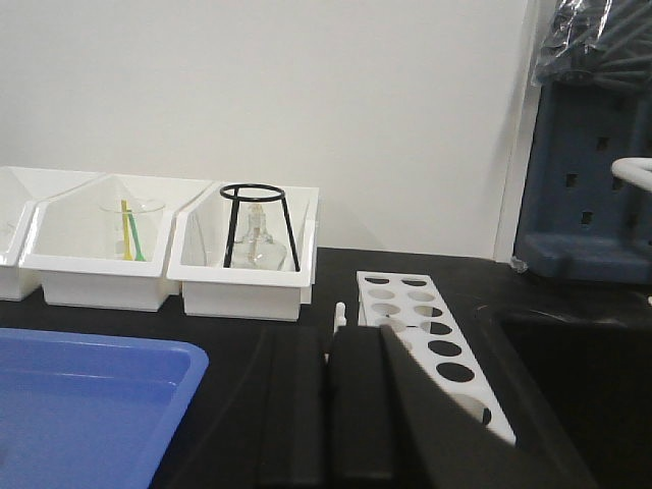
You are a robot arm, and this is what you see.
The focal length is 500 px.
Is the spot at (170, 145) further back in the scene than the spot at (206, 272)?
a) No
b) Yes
b
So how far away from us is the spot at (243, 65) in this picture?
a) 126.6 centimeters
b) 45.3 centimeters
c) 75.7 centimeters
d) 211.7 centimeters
c
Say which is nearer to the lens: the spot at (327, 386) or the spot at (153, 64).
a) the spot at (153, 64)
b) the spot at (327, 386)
b
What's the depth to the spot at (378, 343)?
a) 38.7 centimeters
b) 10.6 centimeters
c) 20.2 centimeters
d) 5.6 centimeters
b
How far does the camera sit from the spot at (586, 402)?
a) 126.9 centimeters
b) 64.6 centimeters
b
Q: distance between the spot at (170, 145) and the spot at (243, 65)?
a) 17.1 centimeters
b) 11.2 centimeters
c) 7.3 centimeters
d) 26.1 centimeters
a
